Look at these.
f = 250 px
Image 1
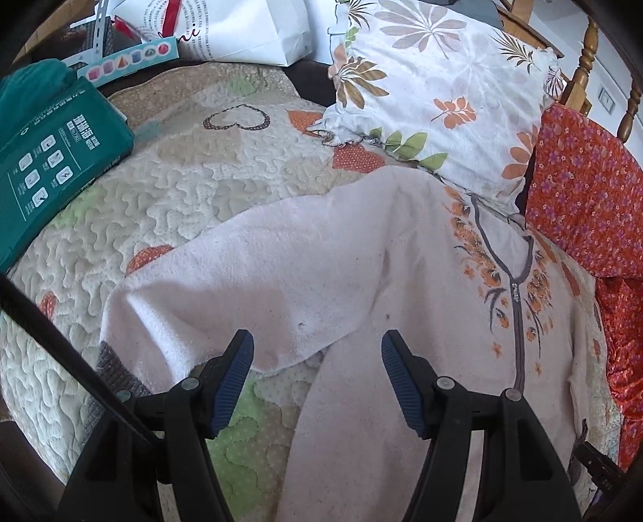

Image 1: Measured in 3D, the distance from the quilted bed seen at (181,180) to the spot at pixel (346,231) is nineteen centimetres.
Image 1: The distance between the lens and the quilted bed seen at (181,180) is twenty-three centimetres.
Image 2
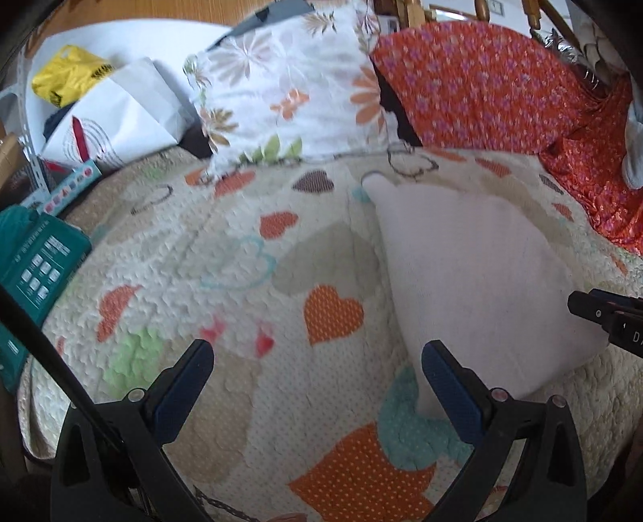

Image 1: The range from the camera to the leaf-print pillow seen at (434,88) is thirty centimetres.
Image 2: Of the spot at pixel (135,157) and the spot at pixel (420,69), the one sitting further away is the spot at pixel (135,157).
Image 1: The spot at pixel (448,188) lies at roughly thirty-five centimetres from the camera.
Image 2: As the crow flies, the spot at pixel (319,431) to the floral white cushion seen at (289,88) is fifty-five centimetres.
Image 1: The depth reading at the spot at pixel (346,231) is twenty-five centimetres.
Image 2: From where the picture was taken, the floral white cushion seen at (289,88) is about forty centimetres away.
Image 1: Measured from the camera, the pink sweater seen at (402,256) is twenty-five centimetres away.
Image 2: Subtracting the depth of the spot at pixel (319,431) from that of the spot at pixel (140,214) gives twenty-five centimetres.
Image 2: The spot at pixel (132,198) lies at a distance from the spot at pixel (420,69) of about seventy-six centimetres.
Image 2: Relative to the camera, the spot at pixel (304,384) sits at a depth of seventeen centimetres.
